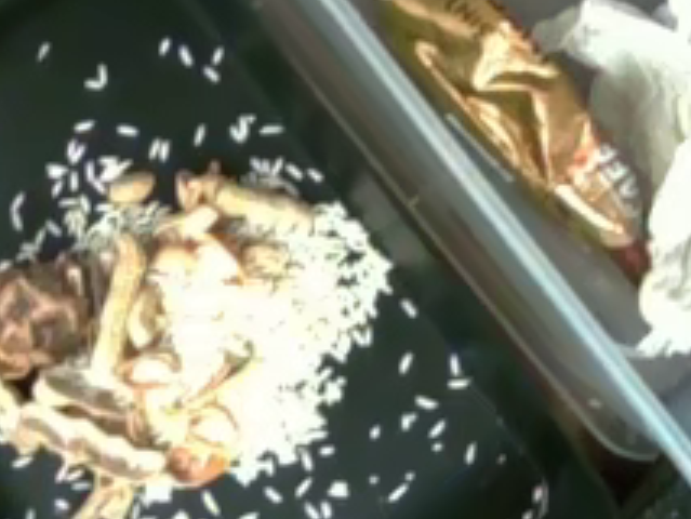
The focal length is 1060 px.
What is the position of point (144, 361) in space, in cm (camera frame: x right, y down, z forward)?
(-6.5, 3.2, 33.8)

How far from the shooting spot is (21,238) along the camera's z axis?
34.8 cm

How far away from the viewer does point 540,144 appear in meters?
0.33

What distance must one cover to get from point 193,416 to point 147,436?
1.6 cm

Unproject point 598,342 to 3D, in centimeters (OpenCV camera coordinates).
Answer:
(6.1, 1.9, 26.6)

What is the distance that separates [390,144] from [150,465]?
130 millimetres

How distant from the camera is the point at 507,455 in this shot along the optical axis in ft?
1.21

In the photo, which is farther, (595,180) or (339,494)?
(339,494)

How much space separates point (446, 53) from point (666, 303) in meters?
0.10

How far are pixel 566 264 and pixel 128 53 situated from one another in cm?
16.1

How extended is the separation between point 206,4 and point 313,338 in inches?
4.66

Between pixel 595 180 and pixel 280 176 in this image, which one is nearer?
pixel 595 180

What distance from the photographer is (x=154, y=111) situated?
351 millimetres

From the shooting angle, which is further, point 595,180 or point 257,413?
point 257,413

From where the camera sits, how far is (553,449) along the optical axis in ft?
1.20

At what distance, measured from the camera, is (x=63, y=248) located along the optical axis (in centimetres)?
34.9

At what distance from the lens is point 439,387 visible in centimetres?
36.4

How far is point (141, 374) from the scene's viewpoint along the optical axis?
1.109 ft

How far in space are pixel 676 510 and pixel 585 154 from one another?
0.423 feet

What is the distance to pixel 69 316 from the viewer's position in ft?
1.08

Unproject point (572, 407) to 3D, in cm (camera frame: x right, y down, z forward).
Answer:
(7.3, 4.8, 36.2)
